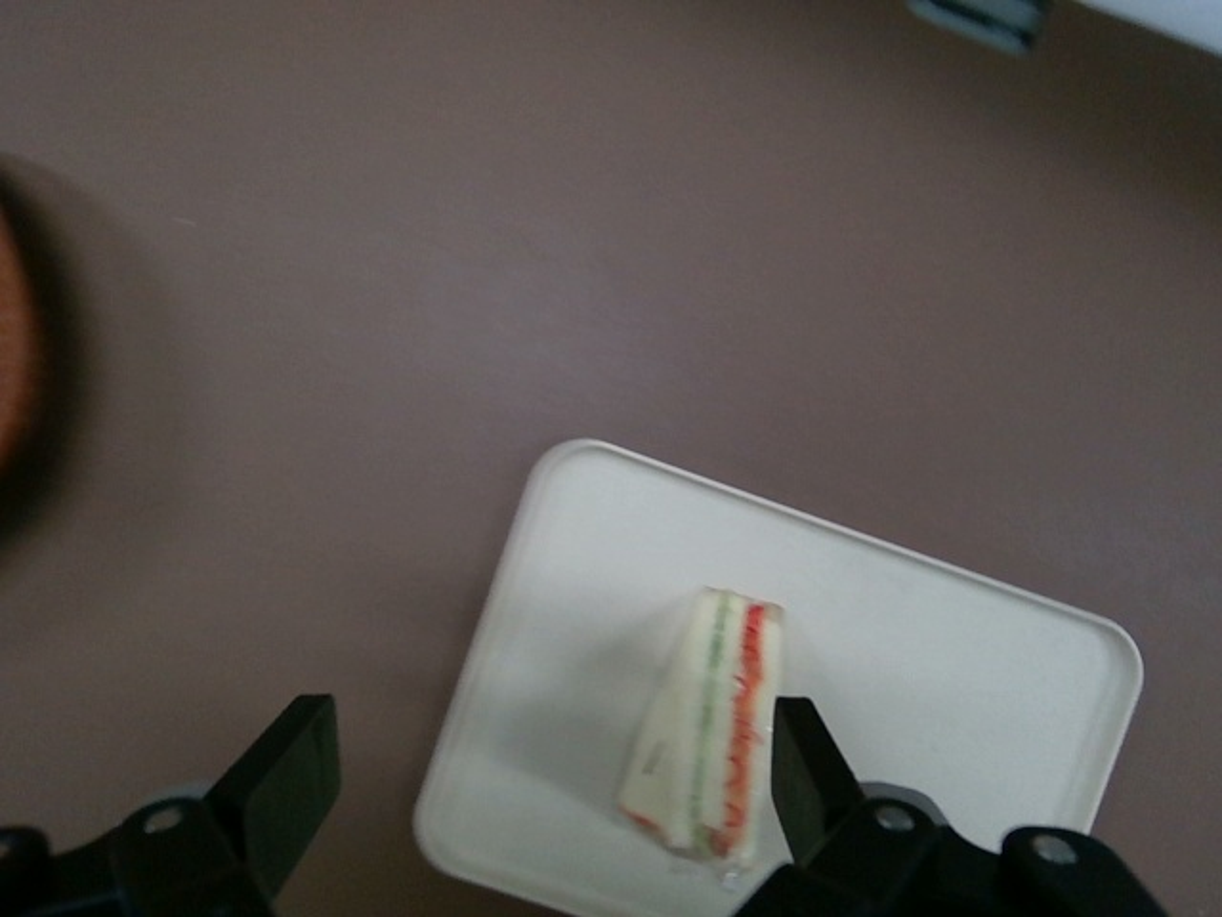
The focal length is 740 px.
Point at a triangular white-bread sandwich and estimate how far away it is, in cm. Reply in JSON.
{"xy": [694, 788], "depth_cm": 35.1}
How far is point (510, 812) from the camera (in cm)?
43.2
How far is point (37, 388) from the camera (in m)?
0.398
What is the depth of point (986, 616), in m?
0.438
